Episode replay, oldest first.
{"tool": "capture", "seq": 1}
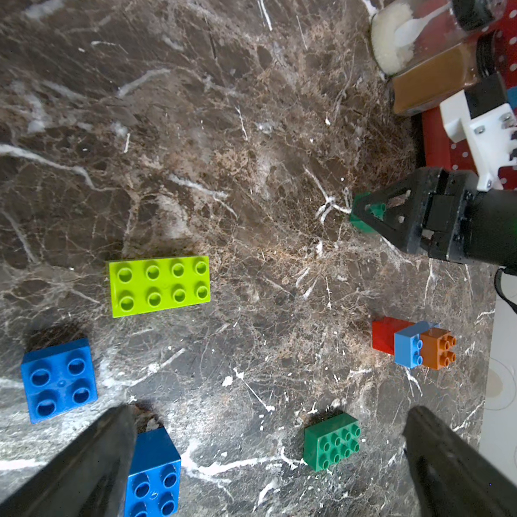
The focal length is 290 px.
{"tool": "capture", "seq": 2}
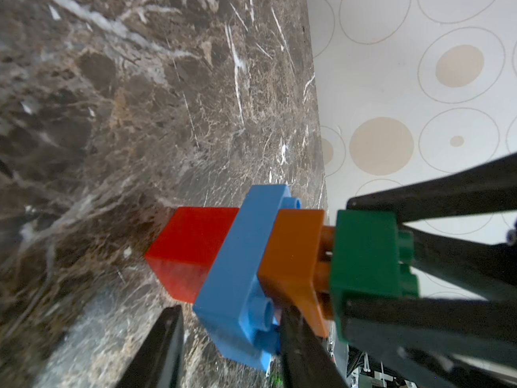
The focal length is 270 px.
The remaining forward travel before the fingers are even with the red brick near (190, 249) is 2.6 cm.
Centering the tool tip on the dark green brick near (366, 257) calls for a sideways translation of 4.3 cm to the right.
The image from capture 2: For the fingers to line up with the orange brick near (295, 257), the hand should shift 2.3 cm to the right.
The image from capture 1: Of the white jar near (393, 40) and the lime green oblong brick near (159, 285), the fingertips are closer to the lime green oblong brick.
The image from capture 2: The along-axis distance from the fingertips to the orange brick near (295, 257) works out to 0.8 cm.
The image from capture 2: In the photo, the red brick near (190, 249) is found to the left of the gripper.
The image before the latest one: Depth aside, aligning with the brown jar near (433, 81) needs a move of 18.5 cm to the right and 10.7 cm up.
